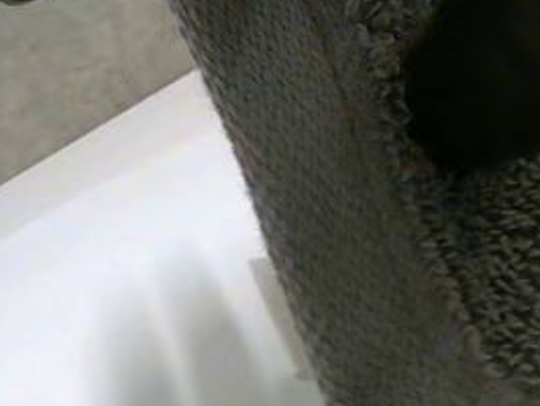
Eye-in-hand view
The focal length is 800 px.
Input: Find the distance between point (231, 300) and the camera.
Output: roughly 11.0 inches
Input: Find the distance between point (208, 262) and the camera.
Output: roughly 12.2 inches
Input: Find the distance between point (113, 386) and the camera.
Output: roughly 10.6 inches
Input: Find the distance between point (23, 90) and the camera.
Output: roughly 21.9 inches
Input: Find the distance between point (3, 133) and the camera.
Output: roughly 22.1 inches
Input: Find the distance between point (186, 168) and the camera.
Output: roughly 16.0 inches
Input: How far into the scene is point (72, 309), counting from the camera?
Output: roughly 13.2 inches
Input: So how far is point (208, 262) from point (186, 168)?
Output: roughly 4.2 inches
